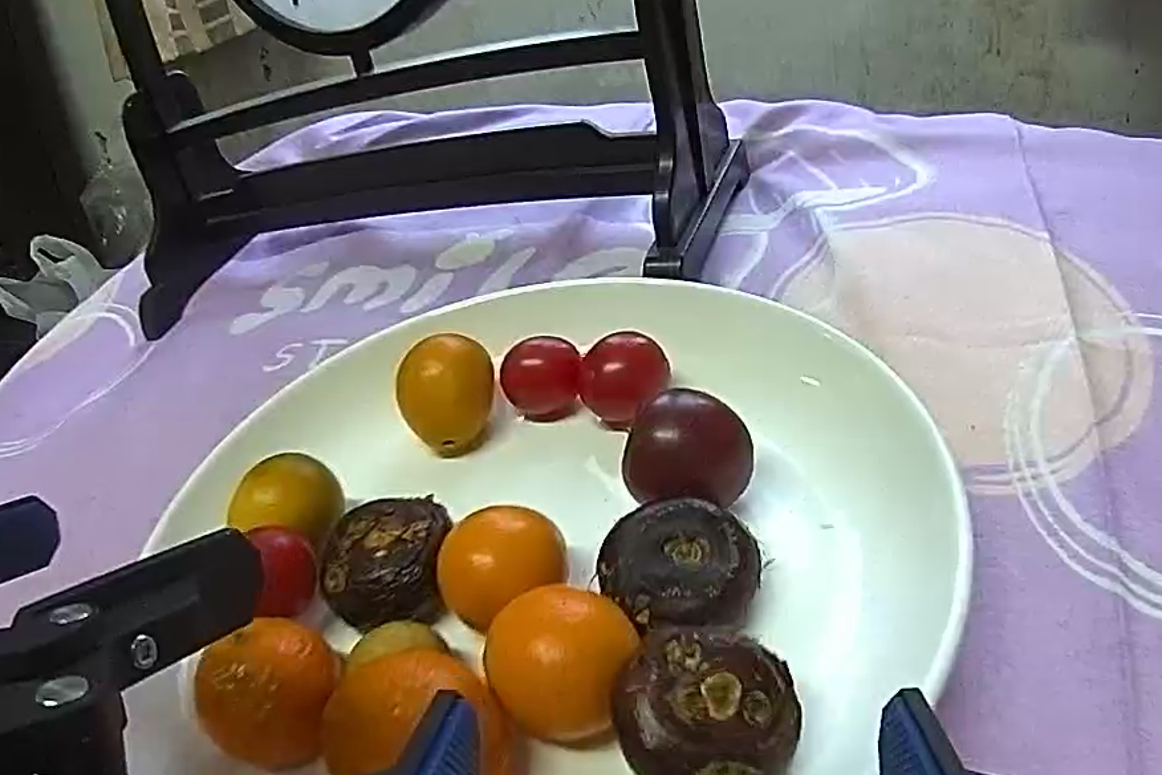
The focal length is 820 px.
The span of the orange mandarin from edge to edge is 33 millimetres.
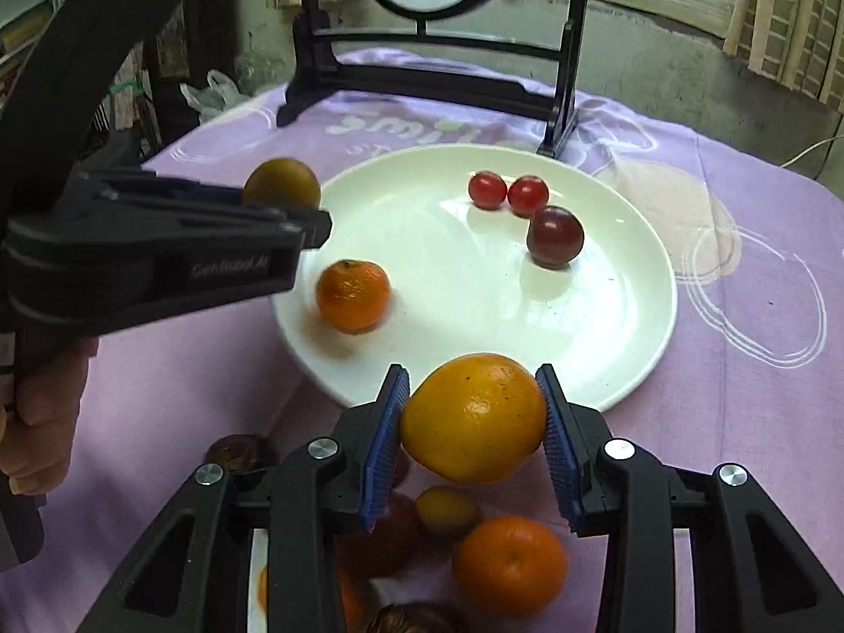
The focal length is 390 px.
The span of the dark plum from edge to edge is 38 millimetres.
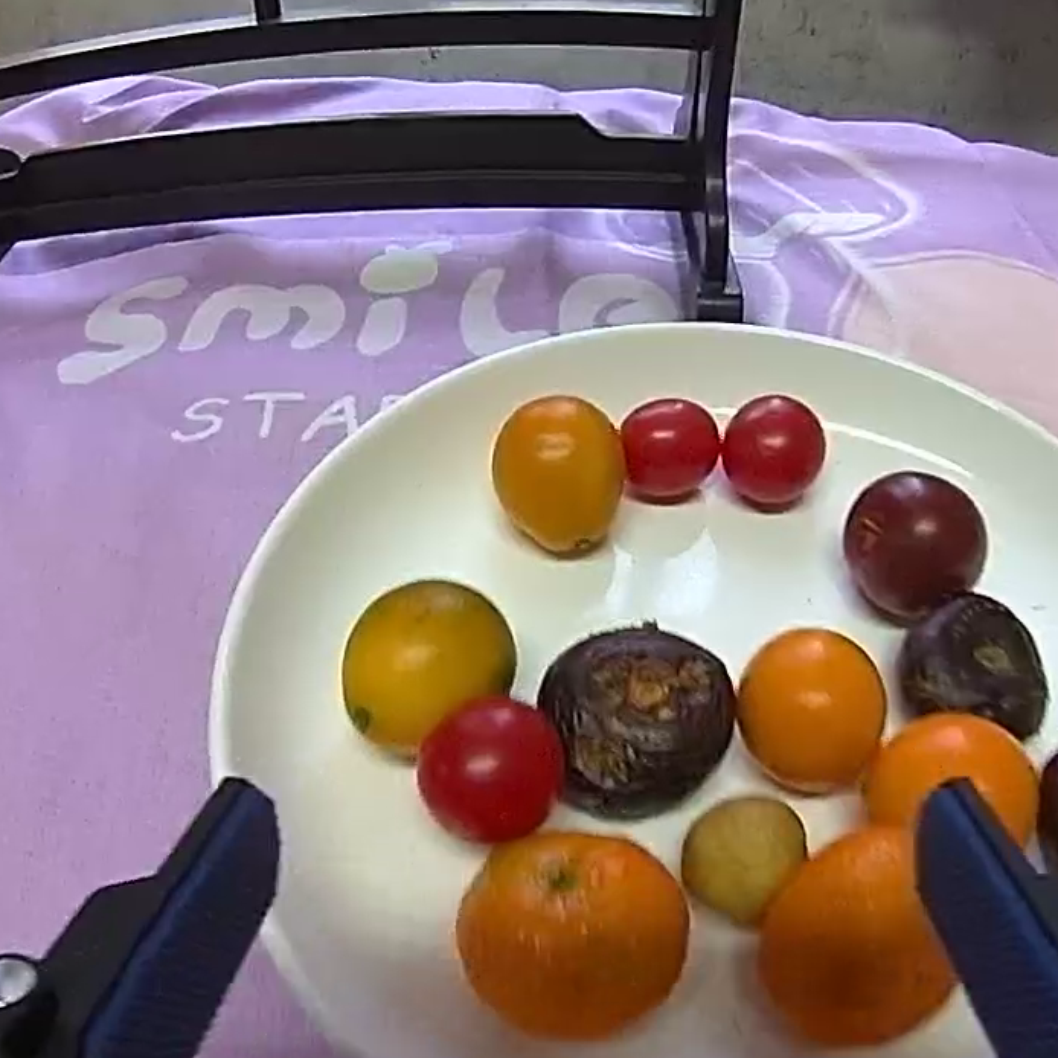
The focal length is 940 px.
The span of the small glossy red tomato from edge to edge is 29 millimetres.
